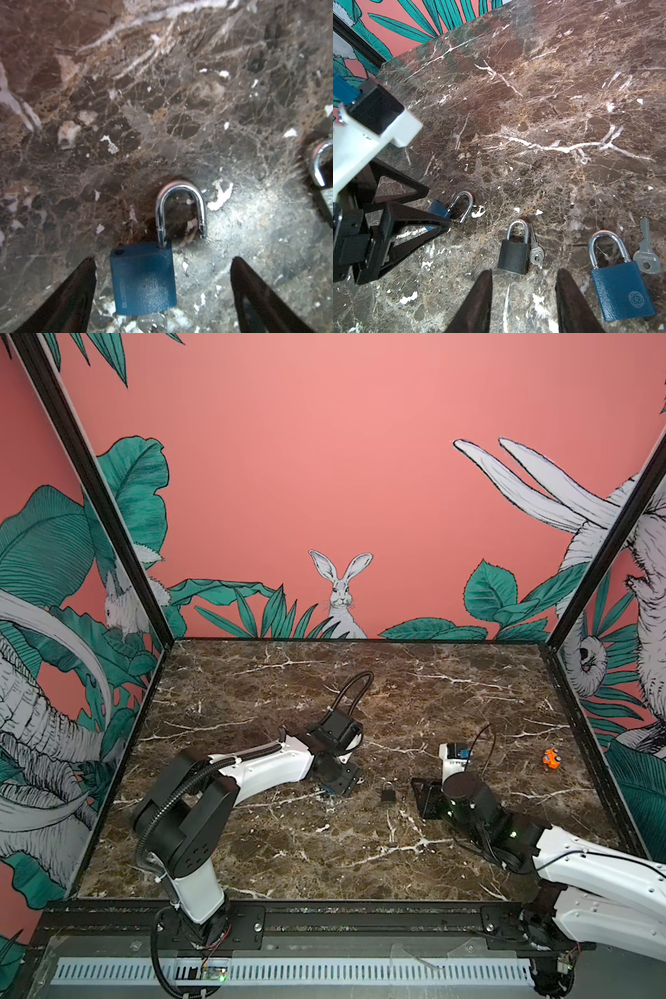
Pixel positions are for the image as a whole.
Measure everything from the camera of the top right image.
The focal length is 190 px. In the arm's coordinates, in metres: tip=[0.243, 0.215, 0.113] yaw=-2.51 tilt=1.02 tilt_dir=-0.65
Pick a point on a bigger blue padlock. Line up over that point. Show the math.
Bigger blue padlock: pixel (622, 291)
Spot straight below the gripper: (567, 279)
Offset right in the picture ≈ 0.046 m
Offset up in the picture ≈ -0.009 m
Picture right, in the arm's axes = (cos(yaw), sin(yaw)) = (cos(-2.51), sin(-2.51)) = (-0.807, -0.590)
Picture up, in the arm's axes = (-sin(yaw), cos(yaw)) = (0.590, -0.807)
Move = offset right × picture right + offset up × picture up = 0.046 × (-0.807, -0.590) + (-0.009) × (0.590, -0.807) = (-0.042, -0.020) m
Goal = tip + move = (0.243, 0.215) + (-0.042, -0.020) = (0.201, 0.195) m
Distance to move = √((-0.042)² + (-0.020)²) = 0.047 m
Lined up before the move (within 0.02 m)? 0.047 ≥ 0.02, so no
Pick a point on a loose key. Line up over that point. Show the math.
Loose key: pixel (646, 256)
Spot straight below the gripper: (567, 279)
Offset right in the picture ≈ 0.069 m
Offset up in the picture ≈ 0.015 m
Picture right, in the arm's axes = (cos(yaw), sin(yaw)) = (cos(-2.51), sin(-2.51)) = (-0.807, -0.590)
Picture up, in the arm's axes = (-sin(yaw), cos(yaw)) = (0.590, -0.807)
Move = offset right × picture right + offset up × picture up = 0.069 × (-0.807, -0.590) + 0.015 × (0.590, -0.807) = (-0.047, -0.053) m
Goal = tip + move = (0.243, 0.215) + (-0.047, -0.053) = (0.196, 0.162) m
Distance to move = √((-0.047)² + (-0.053)²) = 0.071 m
Lined up before the move (within 0.02 m)? 0.071 ≥ 0.02, so no
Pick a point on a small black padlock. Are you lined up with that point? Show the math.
Small black padlock: pixel (513, 255)
Spot straight below the gripper: (567, 279)
Offset right in the picture ≈ -0.050 m
Offset up in the picture ≈ 0.021 m
Picture right, in the arm's axes = (cos(yaw), sin(yaw)) = (cos(-2.51), sin(-2.51)) = (-0.807, -0.590)
Picture up, in the arm's axes = (-sin(yaw), cos(yaw)) = (0.590, -0.807)
Move = offset right × picture right + offset up × picture up = -0.050 × (-0.807, -0.590) + 0.021 × (0.590, -0.807) = (0.053, 0.013) m
Goal = tip + move = (0.243, 0.215) + (0.053, 0.013) = (0.296, 0.228) m
Distance to move = √(0.053² + 0.013²) = 0.055 m
Lined up (within 0.02 m)? 0.055 ≥ 0.02, so no
